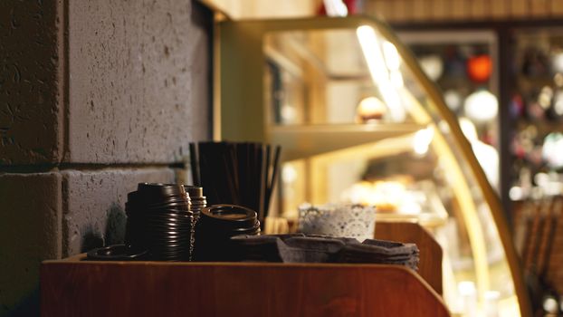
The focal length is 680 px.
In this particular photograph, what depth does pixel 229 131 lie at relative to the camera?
216 cm

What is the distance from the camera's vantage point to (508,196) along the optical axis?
6379 mm

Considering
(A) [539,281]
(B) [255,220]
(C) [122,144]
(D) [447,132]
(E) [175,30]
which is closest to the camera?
(B) [255,220]

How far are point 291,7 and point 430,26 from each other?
2.97 meters

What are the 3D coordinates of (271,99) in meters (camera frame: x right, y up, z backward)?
(-0.05, 0.32, -3.64)

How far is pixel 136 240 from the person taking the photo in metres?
1.07

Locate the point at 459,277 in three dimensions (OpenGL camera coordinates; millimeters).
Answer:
(756, -506, -2906)

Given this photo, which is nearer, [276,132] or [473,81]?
[276,132]

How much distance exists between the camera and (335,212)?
1.28m

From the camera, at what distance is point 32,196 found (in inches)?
41.7

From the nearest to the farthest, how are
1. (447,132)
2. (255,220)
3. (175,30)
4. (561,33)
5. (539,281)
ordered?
(255,220) → (175,30) → (447,132) → (539,281) → (561,33)

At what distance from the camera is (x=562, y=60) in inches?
279

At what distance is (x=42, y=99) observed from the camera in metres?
1.06

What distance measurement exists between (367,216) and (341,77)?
304cm

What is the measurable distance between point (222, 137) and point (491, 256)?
3.94 feet

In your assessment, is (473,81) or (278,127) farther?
(473,81)

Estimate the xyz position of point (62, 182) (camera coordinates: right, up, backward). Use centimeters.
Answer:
(-35, -4, -108)

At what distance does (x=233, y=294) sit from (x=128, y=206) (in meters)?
0.30

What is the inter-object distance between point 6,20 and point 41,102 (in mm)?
143

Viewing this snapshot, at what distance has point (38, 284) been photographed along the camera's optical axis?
1067mm

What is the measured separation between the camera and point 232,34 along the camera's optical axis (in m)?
2.13

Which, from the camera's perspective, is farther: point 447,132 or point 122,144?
point 447,132

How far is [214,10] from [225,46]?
0.38ft
